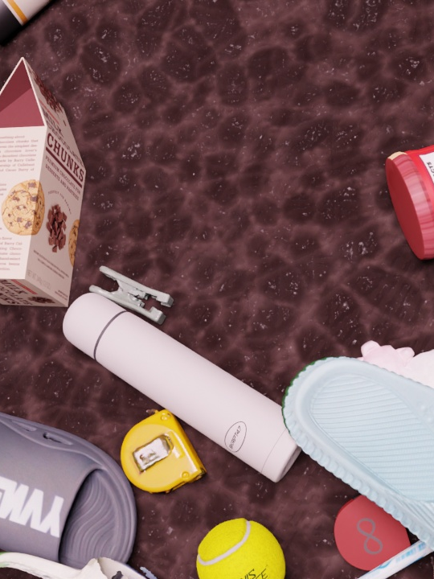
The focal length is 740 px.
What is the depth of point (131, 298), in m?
0.65
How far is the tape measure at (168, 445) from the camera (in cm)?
61.3
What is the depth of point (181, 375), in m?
0.58
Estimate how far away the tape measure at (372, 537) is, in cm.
55.5
